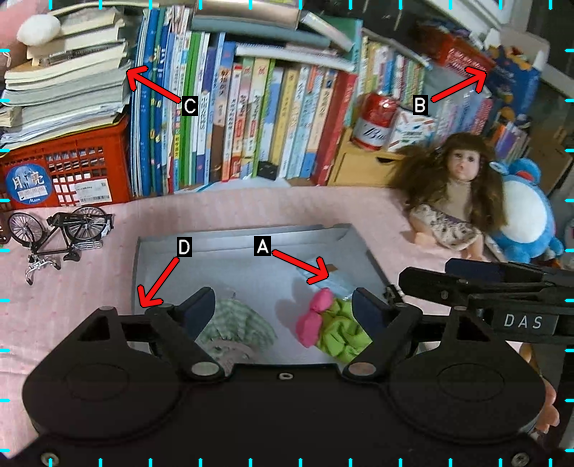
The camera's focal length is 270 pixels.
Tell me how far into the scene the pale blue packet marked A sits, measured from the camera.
approximately 0.333 metres
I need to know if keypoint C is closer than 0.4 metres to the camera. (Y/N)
Y
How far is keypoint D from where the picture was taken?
approximately 0.252 metres
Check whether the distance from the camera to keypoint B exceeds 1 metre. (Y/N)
N
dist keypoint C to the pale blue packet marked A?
approximately 0.363 metres
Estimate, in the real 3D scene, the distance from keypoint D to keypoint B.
approximately 0.869 metres
